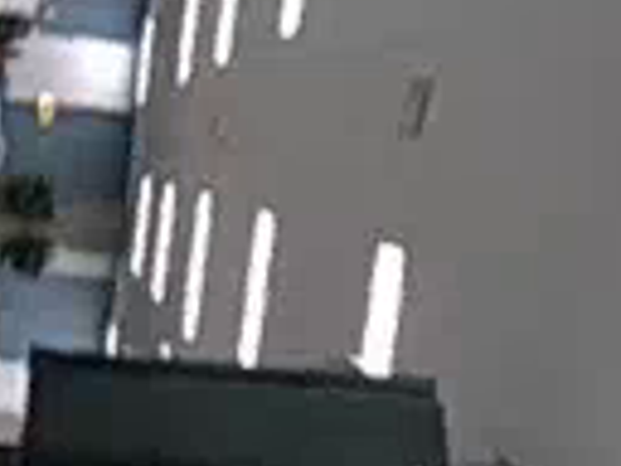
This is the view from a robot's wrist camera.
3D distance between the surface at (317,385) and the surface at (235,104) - 700 cm
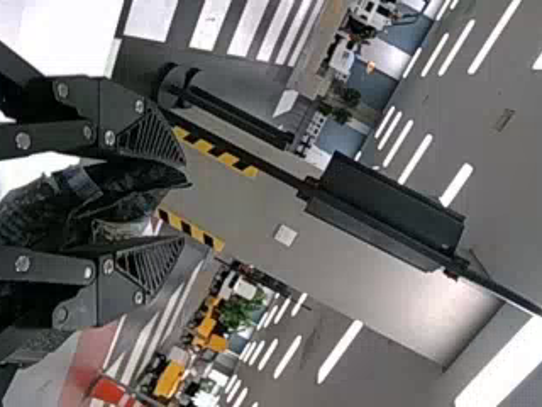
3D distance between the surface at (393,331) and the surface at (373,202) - 139 cm
